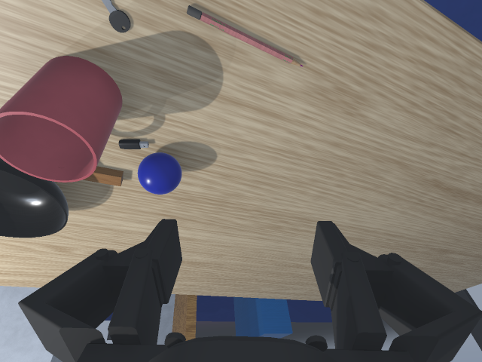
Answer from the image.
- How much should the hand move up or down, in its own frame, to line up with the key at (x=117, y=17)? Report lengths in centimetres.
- Up: 11.6 cm.
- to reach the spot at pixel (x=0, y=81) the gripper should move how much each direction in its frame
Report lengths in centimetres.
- Left: 29.9 cm, then up: 5.4 cm, then forward: 22.0 cm.
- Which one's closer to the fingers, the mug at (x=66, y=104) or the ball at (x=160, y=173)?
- The mug.
